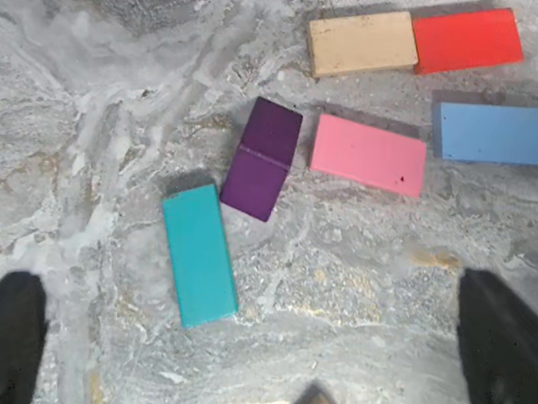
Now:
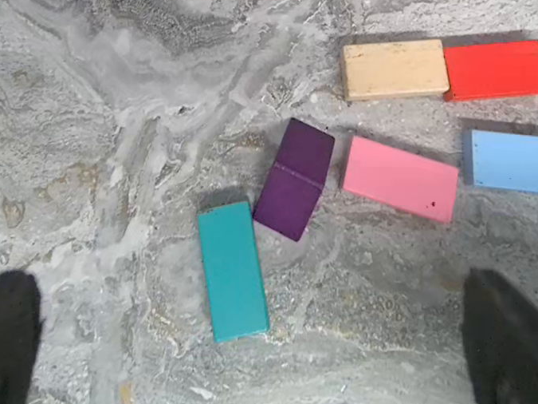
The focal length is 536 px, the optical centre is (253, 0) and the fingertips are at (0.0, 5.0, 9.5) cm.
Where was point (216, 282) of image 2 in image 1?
[184, 267]
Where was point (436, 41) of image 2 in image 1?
[405, 13]
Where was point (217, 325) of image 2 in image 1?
[185, 309]
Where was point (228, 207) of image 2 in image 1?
[194, 190]
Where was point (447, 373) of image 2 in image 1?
[417, 344]
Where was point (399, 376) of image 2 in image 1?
[370, 350]
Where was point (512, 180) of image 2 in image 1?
[482, 151]
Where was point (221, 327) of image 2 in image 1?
[189, 312]
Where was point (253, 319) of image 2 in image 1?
[222, 302]
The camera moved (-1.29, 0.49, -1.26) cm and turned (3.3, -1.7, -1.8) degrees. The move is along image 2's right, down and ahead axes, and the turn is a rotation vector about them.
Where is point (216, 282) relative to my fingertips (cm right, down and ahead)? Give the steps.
Same point in image 1: (184, 267)
Lens distortion: small
Without the rotation = (184, 267) rotated by (-3.3, 1.7, 1.8) degrees = (189, 303)
Shift in x = 189 - 216 = -27 px
Pixels from centre = 189 - 253 = -64 px
Depth = (focal length × move right - pixels from centre × move ahead) / shift = (536 × (-1.29) - (-64) × (-1.26)) / (-27) = (-691.44 - 80.64) / (-27) = -772.08 / (-27) = 28.6 cm
Right of the camera ≈ -2.0 cm
Down from the camera ≈ 14.1 cm
From the fingertips = (right, down, depth) - fingertips = (-2.0, 14.1, 28.6) - (0.0, 5.0, 9.5) = (-2.0, 9.1, 19.1) cm
Is that point where the fingertips would close? no
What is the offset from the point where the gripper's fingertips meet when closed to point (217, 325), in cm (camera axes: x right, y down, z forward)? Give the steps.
Same point in image 1: (185, 309)
Lens distortion: small
Without the rotation = (185, 309) rotated by (-3.3, 1.7, 1.8) degrees = (188, 348)
Shift in x = 188 - 217 = -29 px
Pixels from centre = 188 - 253 = -65 px
Depth = (focal length × move right - pixels from centre × move ahead) / shift = (536 × (-1.29) - (-65) × (-1.26)) / (-29) = (-691.44 - 81.9) / (-29) = -773.34 / (-29) = 26.7 cm
Right of the camera ≈ -1.8 cm
Down from the camera ≈ 15.2 cm
From the fingertips = (right, down, depth) - fingertips = (-1.8, 15.2, 26.7) - (0.0, 5.0, 9.5) = (-1.8, 10.2, 17.2) cm
Is that point where the fingertips would close? no
